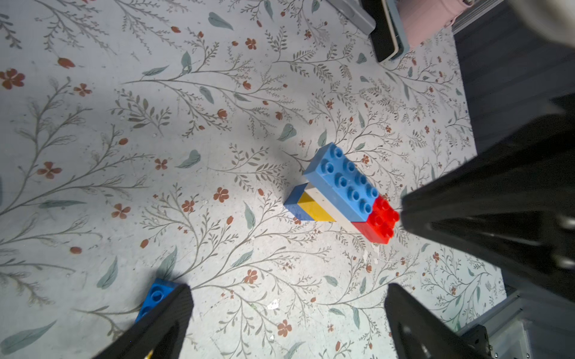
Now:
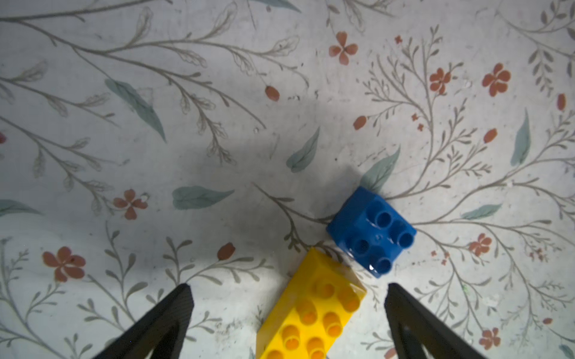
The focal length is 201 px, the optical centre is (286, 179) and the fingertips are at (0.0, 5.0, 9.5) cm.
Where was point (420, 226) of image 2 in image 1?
[207, 283]
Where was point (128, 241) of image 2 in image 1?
out of view
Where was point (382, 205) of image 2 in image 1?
[162, 292]
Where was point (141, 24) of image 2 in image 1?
out of view
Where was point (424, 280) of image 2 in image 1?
[224, 313]
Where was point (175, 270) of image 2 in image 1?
out of view
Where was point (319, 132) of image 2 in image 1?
[117, 259]
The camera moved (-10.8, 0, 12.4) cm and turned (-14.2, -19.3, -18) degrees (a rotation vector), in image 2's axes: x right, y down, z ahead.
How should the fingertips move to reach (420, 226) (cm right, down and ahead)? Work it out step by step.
Same point in image 1: (207, 283)
Lens distortion: small
With the camera's turn undone = (207, 283) rotated by (14.2, 19.3, 18) degrees = (264, 206)
Parallax in x = 264 - 420 = -156 px
Pixels from centre = 264 - 286 = -22 px
Depth = (focal length * move right - pixels from centre * move ahead) / parallax = (201 * (-10.8) - (-22) * 12.4) / (-156) = (-2170.8 - (-272.8)) / (-156) = -1898 / (-156) = 12.2 cm
Right of the camera ~ 8.1 cm
Down from the camera ~ 2.7 cm
Offset = (right, down, depth) - fingertips = (8.1, 2.7, 12.2) - (0.0, 5.0, 9.5) = (8.1, -2.3, 2.7) cm
Between the fingers? no
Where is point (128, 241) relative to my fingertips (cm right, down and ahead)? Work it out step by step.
Same point in image 1: out of view, so can't triangulate
Depth by eye ~ 10.6 cm
Right of the camera ~ -8.3 cm
Down from the camera ~ 3.0 cm
Offset = (right, down, depth) - fingertips = (-8.3, 3.0, 10.6) - (0.0, 5.0, 9.5) = (-8.3, -2.0, 1.1) cm
Between the fingers? no
